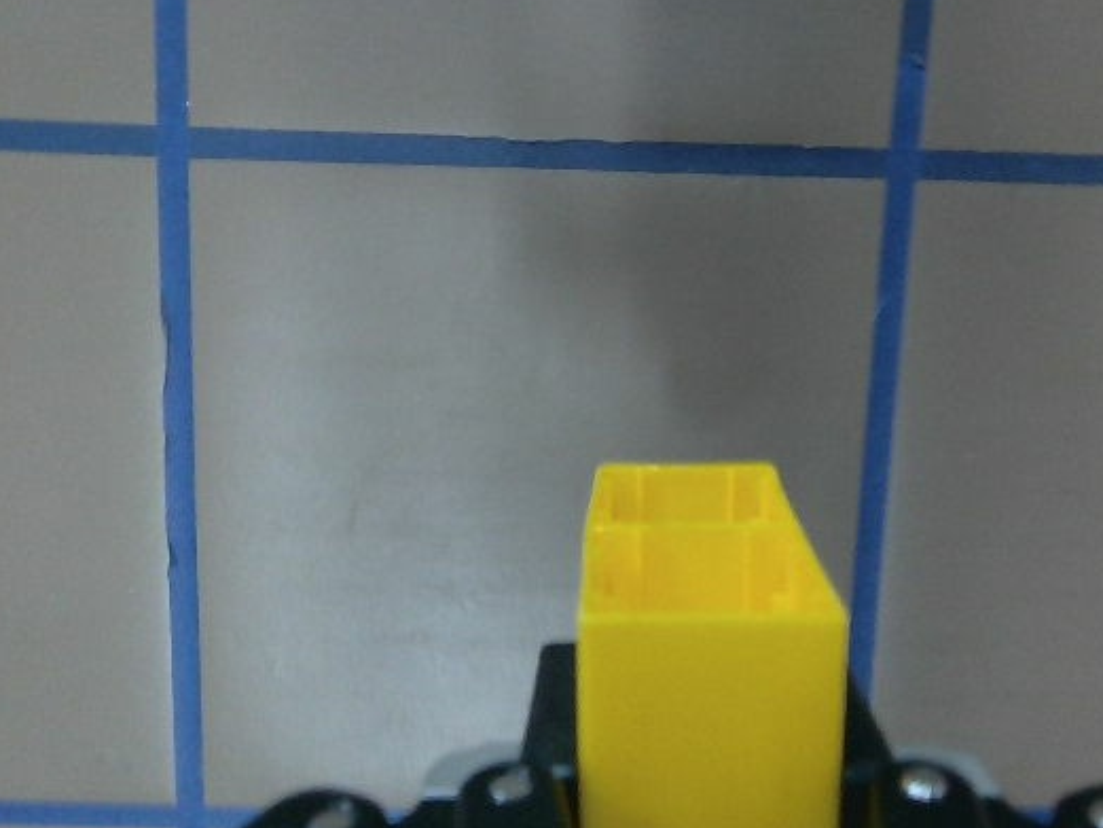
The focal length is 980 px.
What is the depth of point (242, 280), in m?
0.322
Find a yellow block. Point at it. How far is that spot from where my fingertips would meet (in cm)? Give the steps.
Where the fingertips would meet: pixel (702, 695), depth: about 16.0 cm
Yellow block: pixel (712, 619), depth: about 11.4 cm
Ahead = object depth - fingertip depth = 11.4 - 16.0 = -4.6 cm
Right of the fingertips: about -0.2 cm
Down from the fingertips: about -2.5 cm
Distance = sqrt(ahead^2 + right^2 + down^2) = sqrt((-4.6)^2 + (-0.2)^2 + (-2.5)^2) = 5.2 cm
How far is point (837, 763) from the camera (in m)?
0.116
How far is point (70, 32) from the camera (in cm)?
30.8
